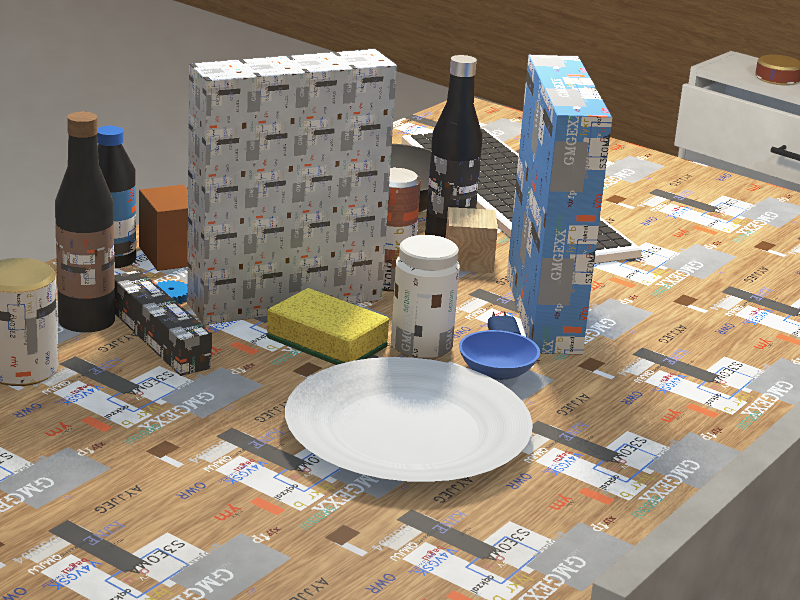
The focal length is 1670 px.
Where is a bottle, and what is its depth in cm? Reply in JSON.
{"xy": [84, 234], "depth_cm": 171.9}
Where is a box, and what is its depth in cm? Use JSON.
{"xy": [162, 323], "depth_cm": 170.7}
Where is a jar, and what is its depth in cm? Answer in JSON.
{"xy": [425, 297], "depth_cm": 172.2}
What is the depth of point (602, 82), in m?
4.814
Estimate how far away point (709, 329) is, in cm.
186.9
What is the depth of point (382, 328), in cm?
176.1
